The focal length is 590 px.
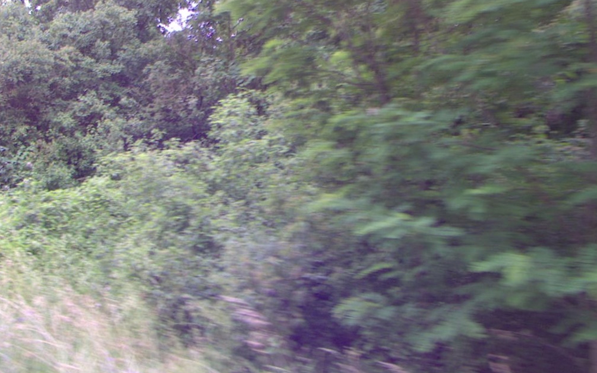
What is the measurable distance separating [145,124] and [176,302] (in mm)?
8084

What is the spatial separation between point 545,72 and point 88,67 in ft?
36.5

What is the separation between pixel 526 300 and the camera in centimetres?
304

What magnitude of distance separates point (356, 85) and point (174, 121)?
941 centimetres

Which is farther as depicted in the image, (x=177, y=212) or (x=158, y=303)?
(x=177, y=212)

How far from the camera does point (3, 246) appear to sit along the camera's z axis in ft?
19.2

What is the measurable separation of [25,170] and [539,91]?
422 inches

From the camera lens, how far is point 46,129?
12603mm

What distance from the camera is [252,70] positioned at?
16.2ft

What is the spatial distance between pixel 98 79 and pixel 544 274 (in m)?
11.5

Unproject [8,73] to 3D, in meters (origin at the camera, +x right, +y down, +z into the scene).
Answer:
(-5.89, -2.23, 11.28)

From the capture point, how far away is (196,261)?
4.81 metres

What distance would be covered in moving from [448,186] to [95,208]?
517 centimetres

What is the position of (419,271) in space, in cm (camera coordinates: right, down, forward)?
(85, 60, 442)

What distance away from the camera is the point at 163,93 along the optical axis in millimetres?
11440

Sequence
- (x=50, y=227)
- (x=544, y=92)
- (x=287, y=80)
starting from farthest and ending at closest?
1. (x=50, y=227)
2. (x=287, y=80)
3. (x=544, y=92)

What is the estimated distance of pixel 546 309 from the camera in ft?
9.95

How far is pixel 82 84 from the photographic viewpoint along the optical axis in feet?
43.0

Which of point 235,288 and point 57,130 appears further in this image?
point 57,130

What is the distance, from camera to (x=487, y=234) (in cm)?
413

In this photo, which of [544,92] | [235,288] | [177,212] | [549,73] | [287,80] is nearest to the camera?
[549,73]

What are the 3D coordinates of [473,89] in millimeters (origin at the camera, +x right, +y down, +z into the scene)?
(983, -533, 3628)

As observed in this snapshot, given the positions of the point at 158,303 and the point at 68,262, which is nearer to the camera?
the point at 158,303
